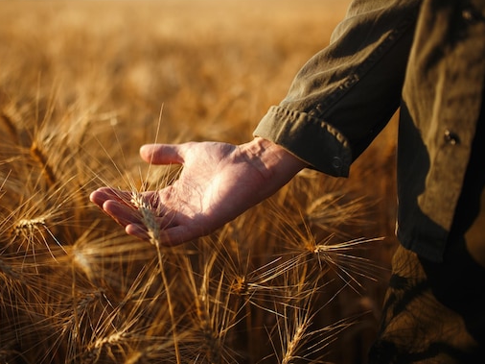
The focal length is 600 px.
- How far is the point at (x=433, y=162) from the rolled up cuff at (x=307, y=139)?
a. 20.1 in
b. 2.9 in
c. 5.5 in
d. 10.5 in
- c
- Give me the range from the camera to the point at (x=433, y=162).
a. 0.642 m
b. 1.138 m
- a
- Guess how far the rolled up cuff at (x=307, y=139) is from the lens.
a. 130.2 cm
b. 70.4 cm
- b
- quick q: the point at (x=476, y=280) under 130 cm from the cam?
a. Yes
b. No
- a
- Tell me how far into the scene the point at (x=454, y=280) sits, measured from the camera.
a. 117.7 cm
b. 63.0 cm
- b
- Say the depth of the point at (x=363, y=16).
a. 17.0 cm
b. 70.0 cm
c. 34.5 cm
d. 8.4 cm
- b
